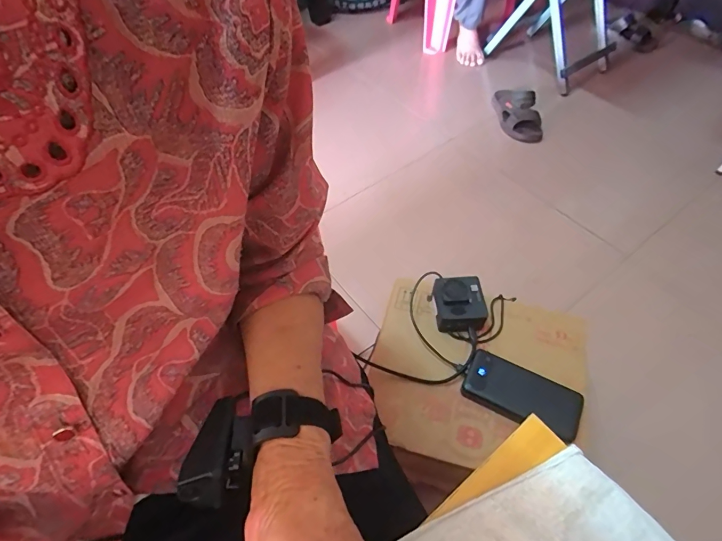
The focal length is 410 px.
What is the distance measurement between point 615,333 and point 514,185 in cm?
57.7

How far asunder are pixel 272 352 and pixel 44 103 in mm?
203

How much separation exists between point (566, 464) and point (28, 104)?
0.357 m

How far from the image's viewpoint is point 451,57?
1.553 meters

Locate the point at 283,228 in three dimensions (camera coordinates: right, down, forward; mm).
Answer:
(-58, -31, 306)

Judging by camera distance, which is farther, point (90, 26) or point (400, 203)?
point (400, 203)

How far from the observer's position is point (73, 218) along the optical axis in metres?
0.195

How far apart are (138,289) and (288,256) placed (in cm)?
11.9

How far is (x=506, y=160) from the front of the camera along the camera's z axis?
1.323m

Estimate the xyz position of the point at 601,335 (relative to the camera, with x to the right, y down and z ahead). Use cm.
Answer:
(78.5, 21.1, 133.3)

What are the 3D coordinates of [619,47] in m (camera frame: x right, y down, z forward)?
(0.929, -0.804, 1.470)

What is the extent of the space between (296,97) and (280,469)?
0.229m

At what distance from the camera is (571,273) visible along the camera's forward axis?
1276 millimetres

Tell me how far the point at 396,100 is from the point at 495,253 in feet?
2.608

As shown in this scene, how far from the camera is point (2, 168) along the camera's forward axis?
0.148 metres

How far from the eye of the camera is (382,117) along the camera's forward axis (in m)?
1.820

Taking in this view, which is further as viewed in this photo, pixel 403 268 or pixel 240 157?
pixel 403 268

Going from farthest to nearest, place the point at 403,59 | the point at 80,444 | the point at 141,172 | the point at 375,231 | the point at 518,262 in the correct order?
the point at 375,231 → the point at 403,59 → the point at 518,262 → the point at 80,444 → the point at 141,172

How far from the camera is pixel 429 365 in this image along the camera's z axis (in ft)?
2.040

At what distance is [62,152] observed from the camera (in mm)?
164

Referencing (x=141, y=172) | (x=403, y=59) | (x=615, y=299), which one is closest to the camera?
(x=141, y=172)

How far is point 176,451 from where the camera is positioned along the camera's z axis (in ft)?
1.008
